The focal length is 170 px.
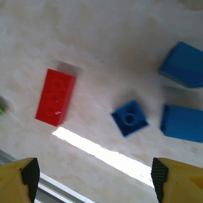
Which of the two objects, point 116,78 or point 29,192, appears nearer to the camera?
point 29,192

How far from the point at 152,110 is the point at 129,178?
0.09 meters

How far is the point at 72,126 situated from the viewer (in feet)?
0.72

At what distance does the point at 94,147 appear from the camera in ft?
0.71

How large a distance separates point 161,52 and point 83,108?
0.12 meters

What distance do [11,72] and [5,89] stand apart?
0.03 metres

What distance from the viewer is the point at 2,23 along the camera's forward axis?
0.23 meters

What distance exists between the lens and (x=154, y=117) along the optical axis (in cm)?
20.1

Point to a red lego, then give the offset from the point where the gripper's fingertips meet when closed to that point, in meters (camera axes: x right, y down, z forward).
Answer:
(55,97), offset (-0.052, -0.041, 0.104)

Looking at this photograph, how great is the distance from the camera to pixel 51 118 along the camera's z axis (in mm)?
199

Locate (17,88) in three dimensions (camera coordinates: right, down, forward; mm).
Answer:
(-117, -18, 228)

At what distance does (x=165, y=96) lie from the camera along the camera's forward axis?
0.20 metres

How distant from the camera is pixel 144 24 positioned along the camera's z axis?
0.20 metres

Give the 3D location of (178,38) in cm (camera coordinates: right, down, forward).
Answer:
(8.7, -7.1, 19.1)

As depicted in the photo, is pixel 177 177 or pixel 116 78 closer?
pixel 177 177

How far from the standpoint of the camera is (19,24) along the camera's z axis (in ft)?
0.72

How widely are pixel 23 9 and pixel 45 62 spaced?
0.255ft

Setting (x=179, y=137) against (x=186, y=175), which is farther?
(x=179, y=137)
